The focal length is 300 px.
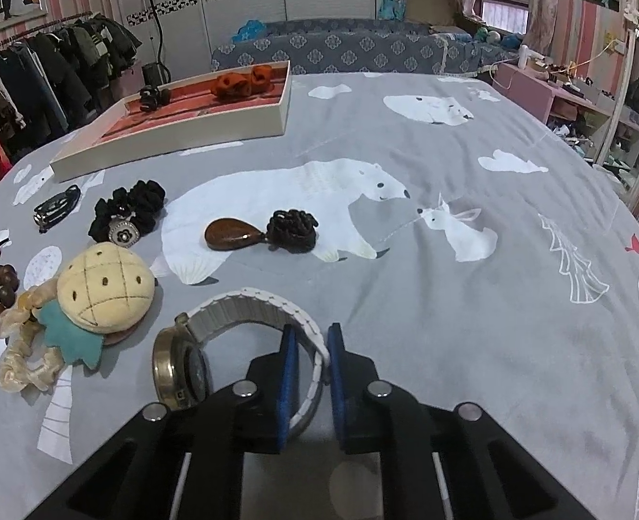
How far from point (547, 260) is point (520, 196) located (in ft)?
0.221

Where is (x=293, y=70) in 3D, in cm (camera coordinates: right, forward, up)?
(-13.0, 131.1, 98.1)

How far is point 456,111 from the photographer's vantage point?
299mm

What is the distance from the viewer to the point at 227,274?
16.4 cm

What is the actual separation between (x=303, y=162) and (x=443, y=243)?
0.131 meters

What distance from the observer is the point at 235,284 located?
15.9 cm

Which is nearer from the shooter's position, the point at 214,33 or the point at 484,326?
the point at 484,326

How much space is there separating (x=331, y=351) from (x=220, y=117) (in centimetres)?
25.0

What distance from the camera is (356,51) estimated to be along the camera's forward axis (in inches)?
49.53

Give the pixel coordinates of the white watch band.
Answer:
(256, 312)

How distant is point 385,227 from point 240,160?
151 mm

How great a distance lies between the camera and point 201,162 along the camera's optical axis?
0.840ft

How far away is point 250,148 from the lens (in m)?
0.264

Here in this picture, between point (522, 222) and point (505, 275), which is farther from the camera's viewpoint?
point (522, 222)

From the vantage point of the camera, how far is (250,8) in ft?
7.586

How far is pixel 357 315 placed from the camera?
0.461ft

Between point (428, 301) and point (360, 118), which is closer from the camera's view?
point (428, 301)

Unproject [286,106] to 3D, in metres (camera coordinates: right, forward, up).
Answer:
(-0.035, 0.298, 0.170)
